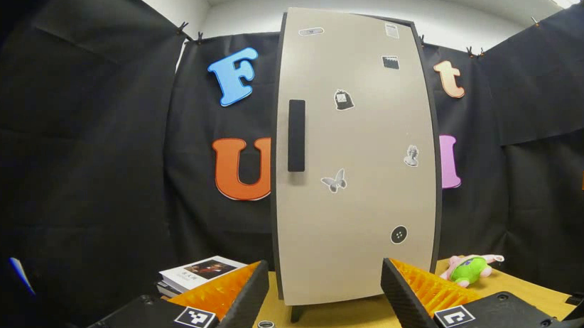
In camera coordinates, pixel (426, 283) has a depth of 95 millimeters.
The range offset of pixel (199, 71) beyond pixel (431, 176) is 607 millimeters.
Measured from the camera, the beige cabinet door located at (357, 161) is 427 millimeters away.
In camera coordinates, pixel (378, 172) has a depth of 428 millimeters.
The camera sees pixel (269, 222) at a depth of 908 millimeters.
